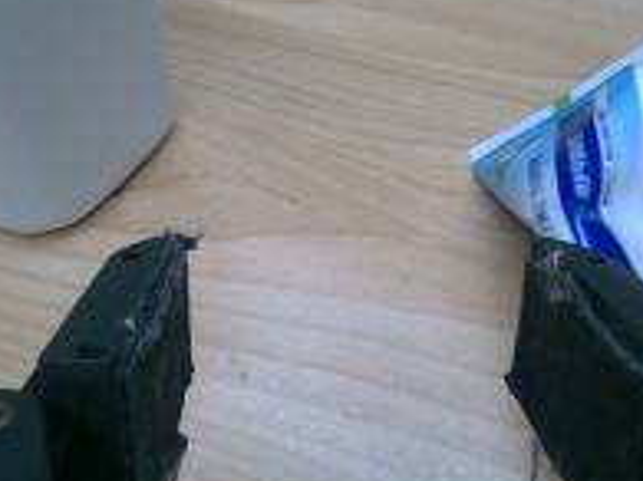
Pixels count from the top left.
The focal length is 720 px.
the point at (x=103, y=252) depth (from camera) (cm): 19
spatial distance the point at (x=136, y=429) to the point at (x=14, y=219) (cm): 13
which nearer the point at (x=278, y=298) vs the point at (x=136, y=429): point at (x=136, y=429)
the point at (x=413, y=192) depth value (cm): 21
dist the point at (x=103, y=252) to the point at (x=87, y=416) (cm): 13
